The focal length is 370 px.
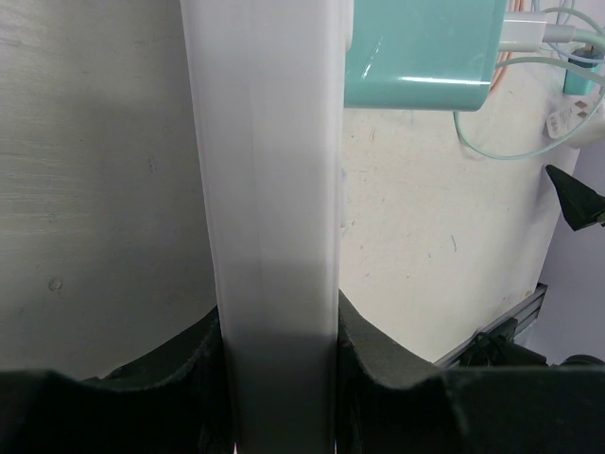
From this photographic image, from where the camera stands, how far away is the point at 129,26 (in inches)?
4.23

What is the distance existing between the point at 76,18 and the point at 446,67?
10.0 cm

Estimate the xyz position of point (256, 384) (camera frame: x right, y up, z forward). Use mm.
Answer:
(-13, -39, 93)

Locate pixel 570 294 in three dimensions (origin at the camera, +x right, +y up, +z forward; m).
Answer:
(0.494, -0.122, 0.687)

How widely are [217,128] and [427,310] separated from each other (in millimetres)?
304

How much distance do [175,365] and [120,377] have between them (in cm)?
1.1

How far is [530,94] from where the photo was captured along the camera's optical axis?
1.191 ft

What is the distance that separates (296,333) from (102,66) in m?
0.09

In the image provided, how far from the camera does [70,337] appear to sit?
12.1cm

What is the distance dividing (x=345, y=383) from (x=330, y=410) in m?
0.02

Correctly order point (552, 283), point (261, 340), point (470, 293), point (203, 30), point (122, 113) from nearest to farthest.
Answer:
point (203, 30)
point (261, 340)
point (122, 113)
point (470, 293)
point (552, 283)

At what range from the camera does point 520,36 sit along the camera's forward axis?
0.11m

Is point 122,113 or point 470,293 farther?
point 470,293

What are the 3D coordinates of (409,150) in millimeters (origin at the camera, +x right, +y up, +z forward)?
(65, 51, 235)

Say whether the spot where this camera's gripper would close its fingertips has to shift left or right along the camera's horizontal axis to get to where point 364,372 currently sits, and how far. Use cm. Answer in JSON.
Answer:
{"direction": "right", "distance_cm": 1.8}

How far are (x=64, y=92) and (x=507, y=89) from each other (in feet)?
1.10

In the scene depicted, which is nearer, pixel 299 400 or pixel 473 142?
pixel 299 400

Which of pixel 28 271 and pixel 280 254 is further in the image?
pixel 28 271

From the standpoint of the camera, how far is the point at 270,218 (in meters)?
0.08

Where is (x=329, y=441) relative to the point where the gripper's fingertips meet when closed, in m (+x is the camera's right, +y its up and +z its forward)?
(0.014, -0.035, -0.046)

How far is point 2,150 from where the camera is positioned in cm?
9.5

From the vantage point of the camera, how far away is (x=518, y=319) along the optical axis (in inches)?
24.18

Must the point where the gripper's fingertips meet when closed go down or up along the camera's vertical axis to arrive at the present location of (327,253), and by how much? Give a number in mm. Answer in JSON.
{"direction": "up", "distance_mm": 19}

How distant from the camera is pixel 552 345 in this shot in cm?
71.2

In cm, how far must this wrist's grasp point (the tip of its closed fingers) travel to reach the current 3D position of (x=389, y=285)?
13.8

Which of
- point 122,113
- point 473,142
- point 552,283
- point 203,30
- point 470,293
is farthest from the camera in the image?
point 552,283

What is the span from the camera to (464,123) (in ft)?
0.92
